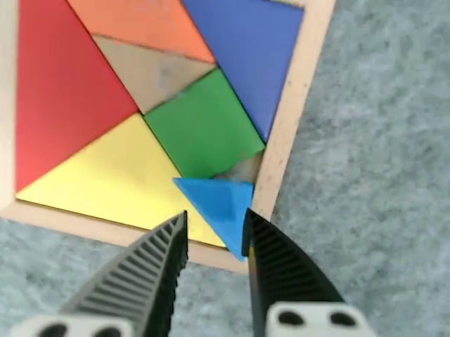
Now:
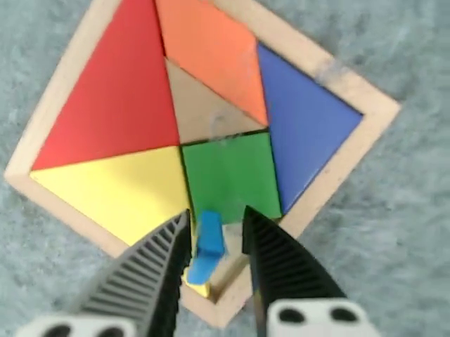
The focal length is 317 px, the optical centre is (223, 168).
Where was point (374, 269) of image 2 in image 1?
[330, 191]
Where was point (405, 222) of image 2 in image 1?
[353, 139]
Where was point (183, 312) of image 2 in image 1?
hidden
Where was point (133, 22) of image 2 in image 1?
out of view
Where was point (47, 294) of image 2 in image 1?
[18, 272]
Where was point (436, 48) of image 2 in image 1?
out of view
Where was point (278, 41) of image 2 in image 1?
out of view
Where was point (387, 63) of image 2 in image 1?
out of view
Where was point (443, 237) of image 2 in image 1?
[394, 147]
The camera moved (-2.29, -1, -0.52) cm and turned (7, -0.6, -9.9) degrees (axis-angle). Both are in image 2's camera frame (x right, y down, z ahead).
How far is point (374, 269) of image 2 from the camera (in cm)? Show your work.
Match in image 1: (330, 191)
Lens distortion: small
With the camera's turn undone = (330, 191) rotated by (-7, 0.6, 9.9) degrees = (327, 249)
Shift in x = 327 - 374 = -47 px
Pixels from centre = 327 - 223 = 104 px
Depth = (focal length * move right - pixels from centre * move ahead) / shift = (317 * (-2.29) - 104 * (-0.52)) / (-47) = (-725.93 - (-54.08)) / (-47) = -671.85 / (-47) = 14.3 cm
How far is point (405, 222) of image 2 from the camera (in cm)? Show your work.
Match in image 1: (353, 139)
Lens distortion: small
With the camera's turn undone = (353, 139) rotated by (-7, 0.6, 9.9) degrees = (357, 201)
Shift in x = 357 - 405 = -48 px
Pixels from centre = 357 - 223 = 134 px
Depth = (focal length * move right - pixels from centre * move ahead) / shift = (317 * (-2.29) - 134 * (-0.52)) / (-48) = (-725.93 - (-69.68)) / (-48) = -656.25 / (-48) = 13.7 cm
